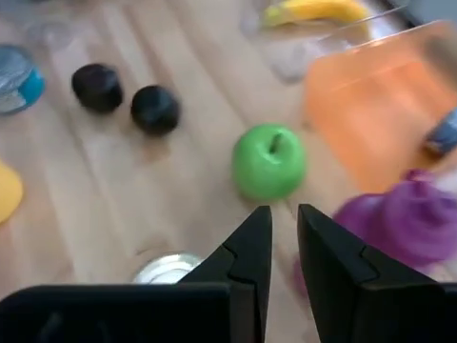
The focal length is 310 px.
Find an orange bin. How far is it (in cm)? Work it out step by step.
Location: (386, 87)
Edges: (398, 34), (443, 170)
Size in pixels = √((443 − 398)² + (170 − 34)²) = 143 px
Real size ≈ 19.7 cm
Distance = focal length × real size / size in pixels = 310 × 19.7 / 143 = 42.7 cm
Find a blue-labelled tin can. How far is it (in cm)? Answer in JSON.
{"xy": [0, 80], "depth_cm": 35.2}
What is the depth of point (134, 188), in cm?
34.3
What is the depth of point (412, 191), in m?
0.16
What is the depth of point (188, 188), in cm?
35.1
